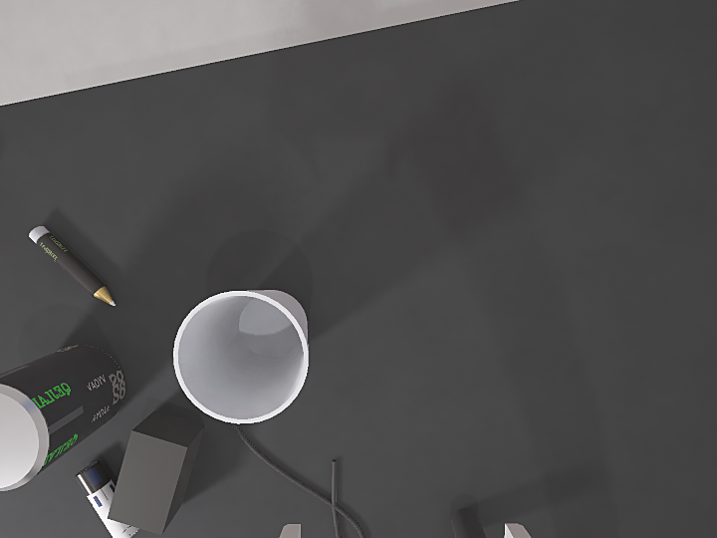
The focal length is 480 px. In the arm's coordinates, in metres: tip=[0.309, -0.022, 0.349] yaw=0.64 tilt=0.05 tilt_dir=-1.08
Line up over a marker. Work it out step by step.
Marker: at (71, 264)
Going straight down, the gripper lands at: (374, 314)
Gap right in the picture ≈ -0.253 m
Gap up in the picture ≈ 0.046 m
Picture right, in the arm's axes = (cos(yaw), sin(yaw)) = (cos(0.64), sin(0.64)) = (0.802, 0.597)
Picture up, in the arm's axes = (-sin(yaw), cos(yaw)) = (-0.597, 0.802)
Move = gap right × picture right + gap up × picture up = -0.253 × (0.802, 0.597) + 0.046 × (-0.597, 0.802) = (-0.230, -0.114) m
New position = tip + move = (0.309, -0.022) + (-0.230, -0.114) = (0.079, -0.136) m
Length of the move = √((-0.230)² + (-0.114)²) = 0.257 m
Lined up to begin with (within 0.02 m)? 0.257 ≥ 0.02, so no
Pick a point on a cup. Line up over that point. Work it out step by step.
Cup: at (243, 355)
Going straight down, the gripper lands at: (374, 314)
Gap right in the picture ≈ -0.109 m
Gap up in the picture ≈ -0.030 m
Picture right, in the arm's axes = (cos(yaw), sin(yaw)) = (cos(0.64), sin(0.64)) = (0.802, 0.597)
Picture up, in the arm's axes = (-sin(yaw), cos(yaw)) = (-0.597, 0.802)
Move = gap right × picture right + gap up × picture up = -0.109 × (0.802, 0.597) + (-0.030) × (-0.597, 0.802) = (-0.070, -0.089) m
New position = tip + move = (0.309, -0.022) + (-0.070, -0.089) = (0.239, -0.111) m
Length of the move = √((-0.070)² + (-0.089)²) = 0.113 m
Lined up to begin with (within 0.02 m)? 0.113 ≥ 0.02, so no
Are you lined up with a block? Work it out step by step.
Block: at (155, 471)
Going straight down, the gripper lands at: (374, 314)
Gap right in the picture ≈ -0.176 m
Gap up in the picture ≈ -0.119 m
Picture right, in the arm's axes = (cos(yaw), sin(yaw)) = (cos(0.64), sin(0.64)) = (0.802, 0.597)
Picture up, in the arm's axes = (-sin(yaw), cos(yaw)) = (-0.597, 0.802)
Move = gap right × picture right + gap up × picture up = -0.176 × (0.802, 0.597) + (-0.119) × (-0.597, 0.802) = (-0.070, -0.201) m
New position = tip + move = (0.309, -0.022) + (-0.070, -0.201) = (0.239, -0.223) m
Length of the move = √((-0.070)² + (-0.201)²) = 0.213 m
Lined up (within 0.02 m)? 0.213 ≥ 0.02, so no
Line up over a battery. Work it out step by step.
Battery: at (102, 497)
Going straight down, the gripper lands at: (374, 314)
Gap right in the picture ≈ -0.233 m
Gap up in the picture ≈ -0.153 m
Picture right, in the arm's axes = (cos(yaw), sin(yaw)) = (cos(0.64), sin(0.64)) = (0.802, 0.597)
Picture up, in the arm's axes = (-sin(yaw), cos(yaw)) = (-0.597, 0.802)
Move = gap right × picture right + gap up × picture up = -0.233 × (0.802, 0.597) + (-0.153) × (-0.597, 0.802) = (-0.096, -0.262) m
New position = tip + move = (0.309, -0.022) + (-0.096, -0.262) = (0.213, -0.284) m
Length of the move = √((-0.096)² + (-0.262)²) = 0.279 m
Lined up to begin with (within 0.02 m)? 0.279 ≥ 0.02, so no
